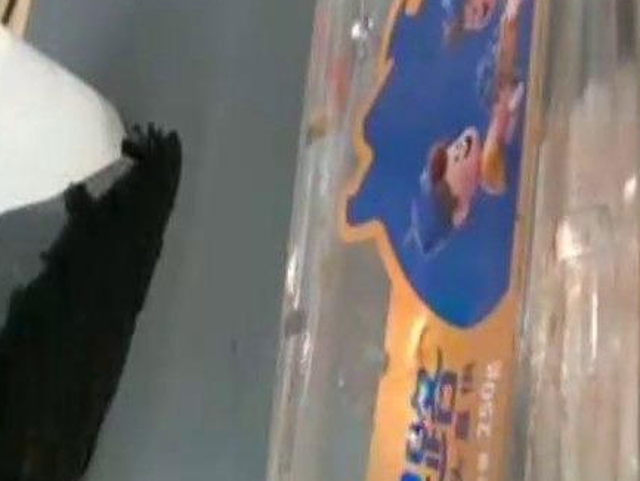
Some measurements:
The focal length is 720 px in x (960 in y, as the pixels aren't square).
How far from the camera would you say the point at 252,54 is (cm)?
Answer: 26.9 cm
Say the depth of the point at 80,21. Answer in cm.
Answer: 47.0 cm
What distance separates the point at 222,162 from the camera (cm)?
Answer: 27.1 cm
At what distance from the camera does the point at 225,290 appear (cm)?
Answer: 25.3 cm
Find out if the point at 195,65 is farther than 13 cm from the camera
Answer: yes
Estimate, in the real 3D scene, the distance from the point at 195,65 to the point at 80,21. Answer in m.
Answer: 0.196 m
